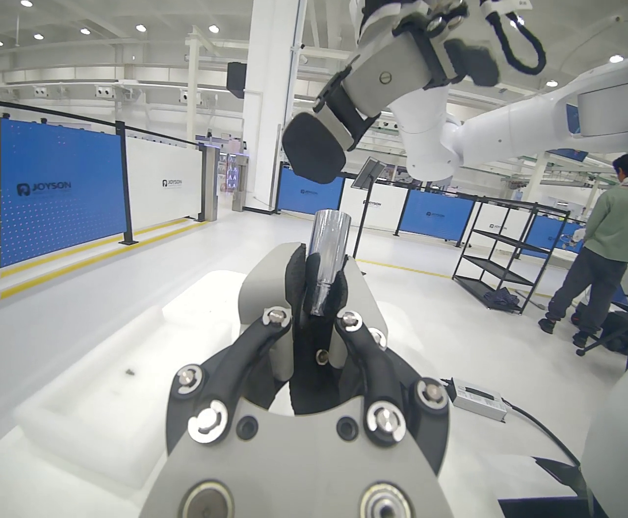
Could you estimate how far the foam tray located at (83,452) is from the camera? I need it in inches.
8.5 inches

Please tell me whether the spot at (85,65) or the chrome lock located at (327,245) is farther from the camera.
the spot at (85,65)

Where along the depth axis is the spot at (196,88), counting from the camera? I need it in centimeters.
479.6 centimeters

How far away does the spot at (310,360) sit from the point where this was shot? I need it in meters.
0.105 meters

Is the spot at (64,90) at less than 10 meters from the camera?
yes

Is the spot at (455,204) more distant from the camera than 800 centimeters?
no

